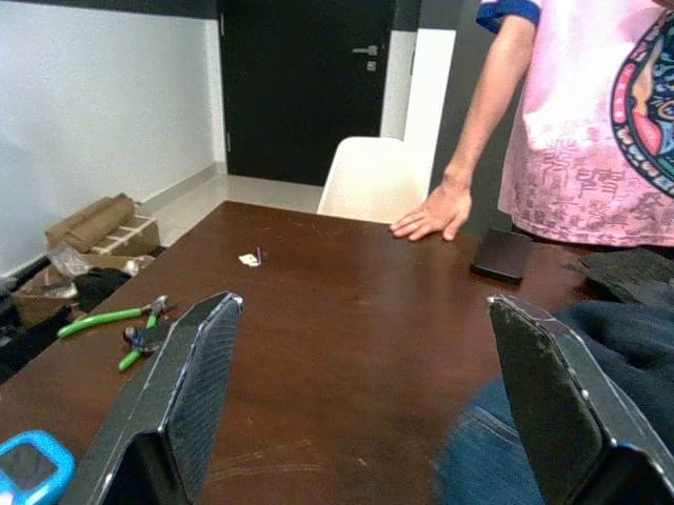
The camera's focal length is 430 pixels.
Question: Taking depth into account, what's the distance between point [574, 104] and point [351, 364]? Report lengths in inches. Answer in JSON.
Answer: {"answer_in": 24.4}

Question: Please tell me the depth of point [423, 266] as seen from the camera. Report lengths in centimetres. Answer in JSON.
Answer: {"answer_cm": 65.2}

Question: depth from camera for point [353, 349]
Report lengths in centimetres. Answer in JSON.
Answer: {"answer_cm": 48.0}

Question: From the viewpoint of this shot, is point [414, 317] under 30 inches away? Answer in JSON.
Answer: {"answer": true}

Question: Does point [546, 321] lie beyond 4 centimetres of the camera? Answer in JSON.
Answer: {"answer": true}

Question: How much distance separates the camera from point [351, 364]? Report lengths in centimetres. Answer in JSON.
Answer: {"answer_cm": 45.9}

